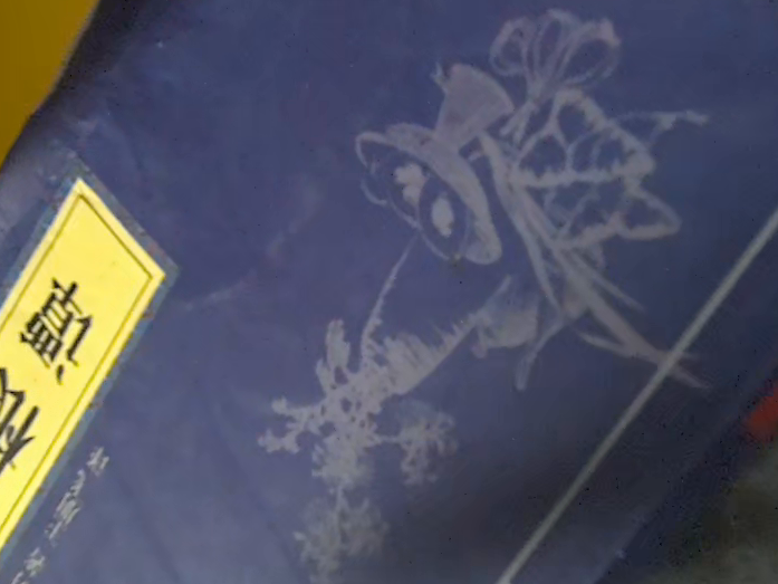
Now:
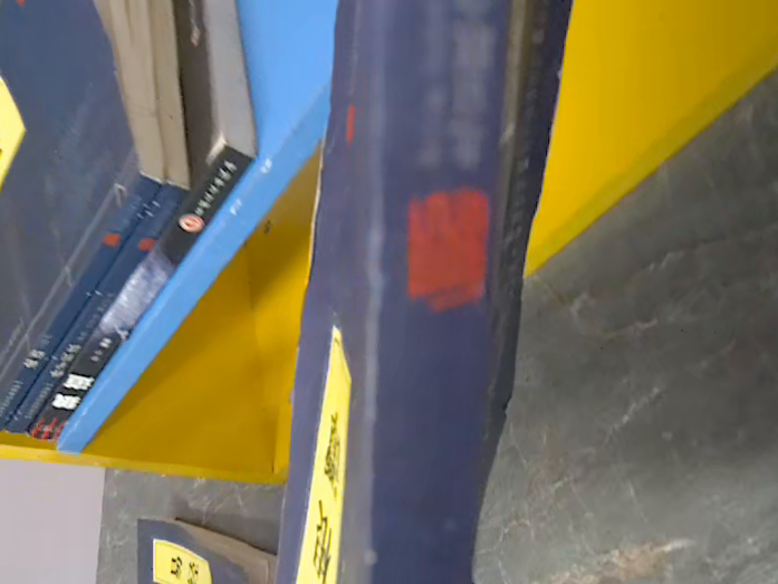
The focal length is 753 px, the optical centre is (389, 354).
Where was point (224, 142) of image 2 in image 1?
out of view
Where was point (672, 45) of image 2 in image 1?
out of view
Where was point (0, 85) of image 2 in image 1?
out of view
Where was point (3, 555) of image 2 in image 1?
hidden
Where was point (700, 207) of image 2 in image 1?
out of view
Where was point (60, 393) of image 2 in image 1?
out of view
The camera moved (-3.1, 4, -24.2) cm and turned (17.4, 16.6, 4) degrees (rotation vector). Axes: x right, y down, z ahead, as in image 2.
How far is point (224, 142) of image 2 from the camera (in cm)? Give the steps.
Same point in image 1: out of view, so can't triangulate
Depth ~ 25.5 cm
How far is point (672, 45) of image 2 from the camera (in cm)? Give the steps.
Same point in image 1: out of view, so can't triangulate
Depth ~ 29.7 cm
